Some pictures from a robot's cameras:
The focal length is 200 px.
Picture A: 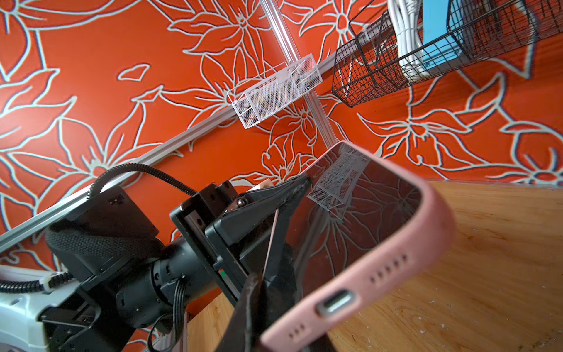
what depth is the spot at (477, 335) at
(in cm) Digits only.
24.9

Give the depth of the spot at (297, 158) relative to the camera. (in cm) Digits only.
76.0

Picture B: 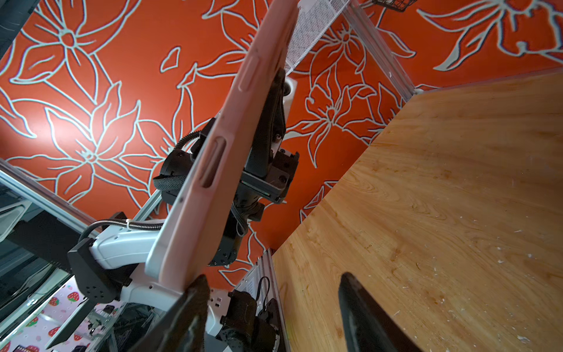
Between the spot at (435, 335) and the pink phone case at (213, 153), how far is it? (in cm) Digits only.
36.6

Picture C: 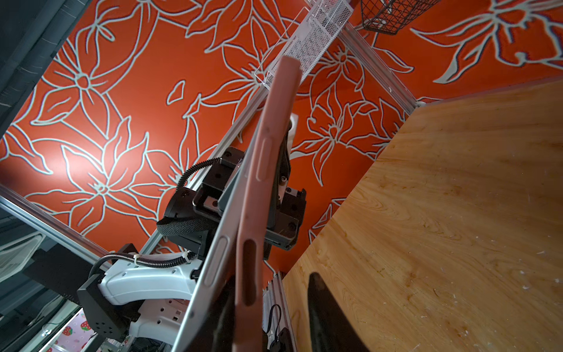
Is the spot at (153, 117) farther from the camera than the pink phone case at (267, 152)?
Yes

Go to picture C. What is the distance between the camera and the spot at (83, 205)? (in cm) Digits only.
62.4

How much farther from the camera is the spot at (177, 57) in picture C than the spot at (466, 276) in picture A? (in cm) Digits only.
29.4

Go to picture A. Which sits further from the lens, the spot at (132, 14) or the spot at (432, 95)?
spot at (132, 14)

